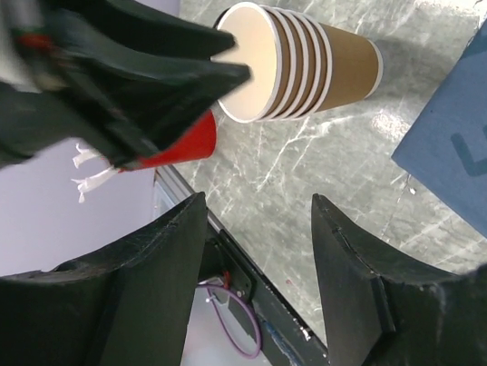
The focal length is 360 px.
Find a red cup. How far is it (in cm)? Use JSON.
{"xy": [197, 143], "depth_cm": 58.3}
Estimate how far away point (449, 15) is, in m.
0.28
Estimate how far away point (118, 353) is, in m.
0.07
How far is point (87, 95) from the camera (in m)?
0.17
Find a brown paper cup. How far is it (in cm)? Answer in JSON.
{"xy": [259, 39], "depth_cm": 25.0}
